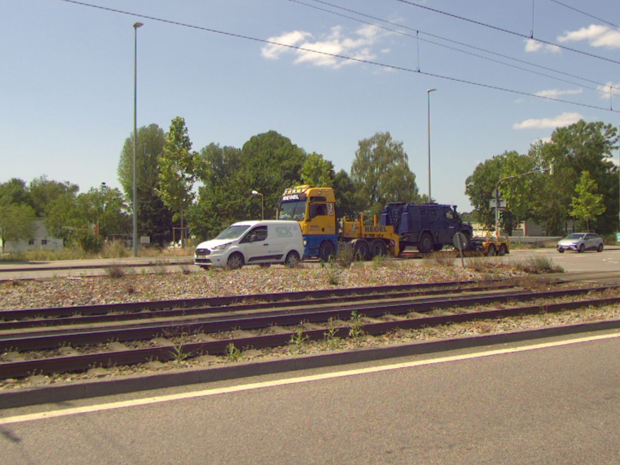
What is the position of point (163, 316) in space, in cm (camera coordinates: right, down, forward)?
(-241, 133, 959)

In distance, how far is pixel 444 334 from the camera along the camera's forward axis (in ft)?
28.5

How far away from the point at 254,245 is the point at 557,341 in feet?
48.5

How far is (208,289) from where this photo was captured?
46.4 ft

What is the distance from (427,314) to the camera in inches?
391

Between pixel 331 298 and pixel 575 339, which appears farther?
pixel 331 298

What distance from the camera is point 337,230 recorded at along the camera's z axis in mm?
31279

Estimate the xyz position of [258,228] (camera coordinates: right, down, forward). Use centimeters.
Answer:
(-189, -13, 2153)

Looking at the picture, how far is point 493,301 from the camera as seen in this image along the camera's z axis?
511 inches

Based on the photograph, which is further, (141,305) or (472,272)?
(472,272)

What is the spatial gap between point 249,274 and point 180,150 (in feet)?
64.2

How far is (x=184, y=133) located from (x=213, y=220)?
33444 millimetres

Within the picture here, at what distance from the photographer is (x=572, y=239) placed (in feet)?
156

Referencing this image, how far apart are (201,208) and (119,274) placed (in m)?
55.3

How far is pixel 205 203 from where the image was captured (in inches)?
2734

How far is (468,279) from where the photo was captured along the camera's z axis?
17.2 meters

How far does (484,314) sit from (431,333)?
2.23 meters

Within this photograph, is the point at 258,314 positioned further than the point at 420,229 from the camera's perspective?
No

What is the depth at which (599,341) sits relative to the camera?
293 inches

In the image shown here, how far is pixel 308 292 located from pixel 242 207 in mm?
54007

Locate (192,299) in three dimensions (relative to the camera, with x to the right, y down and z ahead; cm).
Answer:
(-250, 135, 1235)

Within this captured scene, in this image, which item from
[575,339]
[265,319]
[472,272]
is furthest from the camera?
[472,272]

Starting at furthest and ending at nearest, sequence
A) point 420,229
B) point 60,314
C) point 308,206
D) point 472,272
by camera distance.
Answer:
point 420,229
point 308,206
point 472,272
point 60,314
